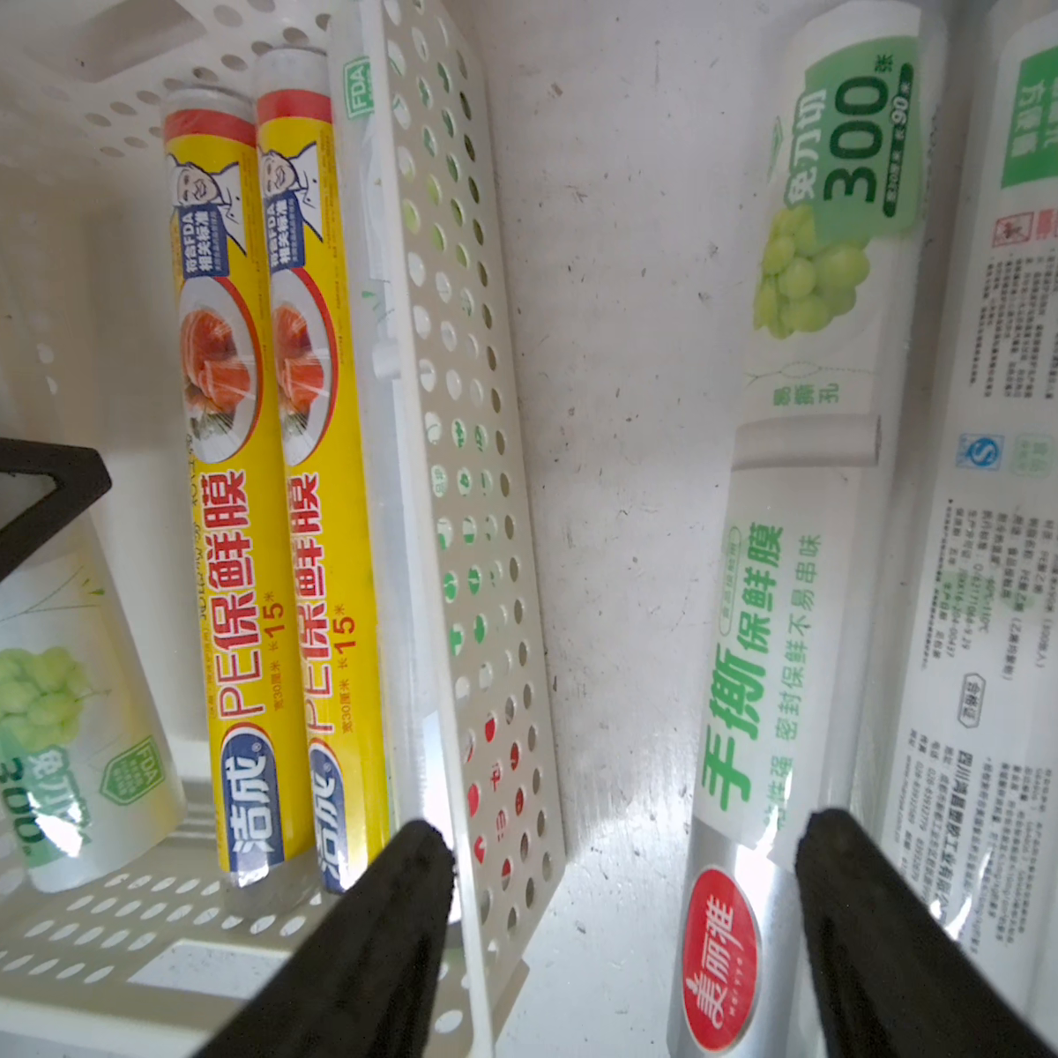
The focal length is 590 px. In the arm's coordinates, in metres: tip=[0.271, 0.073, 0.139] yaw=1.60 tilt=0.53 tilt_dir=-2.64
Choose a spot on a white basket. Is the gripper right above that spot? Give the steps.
White basket: pixel (21, 960)
Spot straight below the gripper: (699, 670)
Offset right in the image ≈ -0.260 m
Offset up in the image ≈ -0.112 m
Image right, in the arm's axes = (cos(yaw), sin(yaw)) = (cos(1.60), sin(1.60)) = (-0.029, 1.000)
Image up, in the arm's axes = (-sin(yaw), cos(yaw)) = (-1.000, -0.029)
Move = offset right × image right + offset up × image up = -0.260 × (-0.029, 1.000) + (-0.112) × (-1.000, -0.029) = (0.120, -0.257) m
Goal = tip + move = (0.271, 0.073) + (0.120, -0.257) = (0.391, -0.184) m
Distance to move = √(0.120² + (-0.257)²) = 0.284 m
Lined up (within 0.02 m)? 0.284 ≥ 0.02, so no
